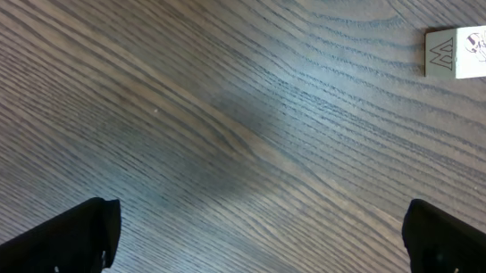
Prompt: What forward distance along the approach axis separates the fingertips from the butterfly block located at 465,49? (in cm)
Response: approx. 10.4 centimeters

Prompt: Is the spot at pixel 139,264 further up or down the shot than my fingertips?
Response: down

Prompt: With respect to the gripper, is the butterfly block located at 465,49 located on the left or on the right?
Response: right

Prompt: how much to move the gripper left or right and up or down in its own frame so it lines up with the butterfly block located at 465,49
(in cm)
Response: right: 13.1 centimeters / up: 3.0 centimeters

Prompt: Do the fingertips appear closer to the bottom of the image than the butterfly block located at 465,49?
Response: yes

